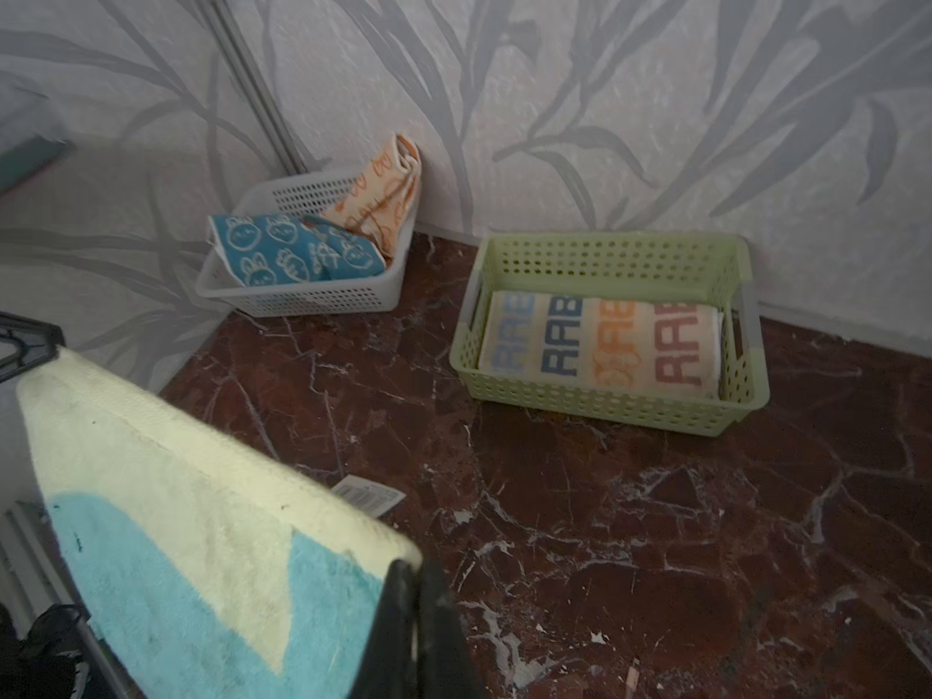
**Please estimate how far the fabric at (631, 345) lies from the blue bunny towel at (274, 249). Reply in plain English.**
The real-world distance between the fabric at (631, 345) and the blue bunny towel at (274, 249) is approximately 20.4 inches.

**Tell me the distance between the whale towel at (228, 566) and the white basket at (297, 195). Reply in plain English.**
Straight-line distance, the whale towel at (228, 566) to the white basket at (297, 195): 27.6 inches.

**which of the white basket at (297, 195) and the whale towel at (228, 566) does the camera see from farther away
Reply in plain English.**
When the white basket at (297, 195) and the whale towel at (228, 566) are compared by camera distance, the farther is the white basket.

